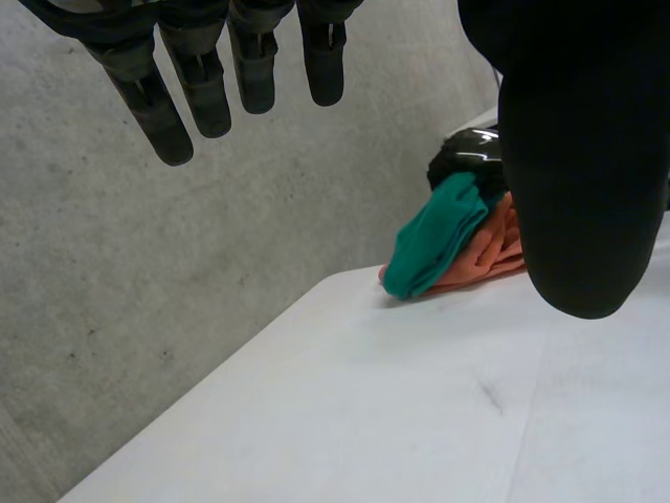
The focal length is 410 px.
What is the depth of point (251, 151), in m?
0.887
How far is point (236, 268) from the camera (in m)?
0.807
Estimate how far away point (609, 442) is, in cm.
29.6
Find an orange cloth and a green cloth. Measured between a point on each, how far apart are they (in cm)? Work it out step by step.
Orange cloth: pixel (492, 254), depth ≈ 60.8 cm
Green cloth: pixel (429, 243), depth ≈ 60.0 cm
Offset across the image ≈ 9.7 cm
Depth offset = 60.8 - 60.0 = 0.8 cm
Distance = √(offset across the image² + depth offset²) = √(9.7² + 0.8²) = 9.7 cm
